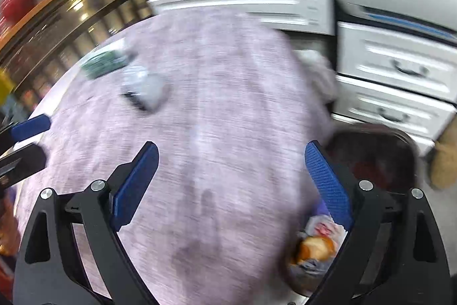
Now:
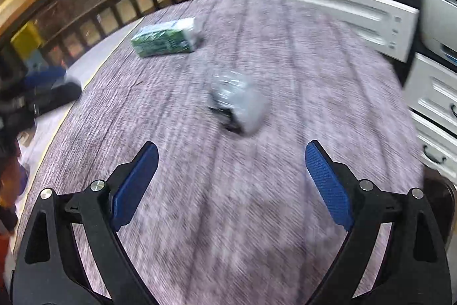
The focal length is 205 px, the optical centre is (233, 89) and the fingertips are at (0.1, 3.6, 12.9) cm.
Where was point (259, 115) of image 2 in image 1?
[157, 94]
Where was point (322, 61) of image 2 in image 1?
[217, 47]
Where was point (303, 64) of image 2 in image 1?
[202, 53]
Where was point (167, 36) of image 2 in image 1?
[105, 56]
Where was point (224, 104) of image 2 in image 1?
[126, 91]
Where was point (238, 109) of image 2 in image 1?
[137, 92]
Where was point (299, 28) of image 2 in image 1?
[207, 27]
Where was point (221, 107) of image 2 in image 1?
[124, 93]
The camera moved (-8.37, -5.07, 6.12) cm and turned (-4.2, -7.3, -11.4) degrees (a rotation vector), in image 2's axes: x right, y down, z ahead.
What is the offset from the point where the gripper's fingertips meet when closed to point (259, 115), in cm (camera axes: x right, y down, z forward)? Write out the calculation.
In image 1: (157, 94)
Lens distortion: small
Without the rotation = (157, 94) rotated by (4.2, 7.3, 11.4) degrees = (187, 67)
Shift in x = 187 - 259 = -72 px
Pixels from centre = 187 - 233 = -46 px
Depth = (focal length * move right - pixels from centre * move ahead) / shift = (205 * (-8.37) - (-46) * 6.12) / (-72) = (-1715.85 - (-281.52)) / (-72) = -1434.33 / (-72) = 19.9 cm
Right of the camera = (x - centre x) * depth / focal length = (259 - 233) * 19.9 / 205 = 2.5 cm
Down from the camera = (y - centre y) * depth / focal length = (115 - 89) * 19.9 / 205 = 2.5 cm
Offset = (right, down, depth) - fingertips = (2.5, 2.5, 19.9) - (0.1, 3.6, 12.9) = (2.4, -1.1, 7.0) cm
Between the fingers? no
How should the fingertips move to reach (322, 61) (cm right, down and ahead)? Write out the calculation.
In image 1: (217, 47)
Lens distortion: too large to triangulate
Estimated depth ~ 24.4 cm
Right of the camera ~ 11.4 cm
Down from the camera ~ -3.6 cm
Offset = (right, down, depth) - fingertips = (11.4, -3.6, 24.4) - (0.1, 3.6, 12.9) = (11.3, -7.2, 11.5) cm
Between the fingers? no
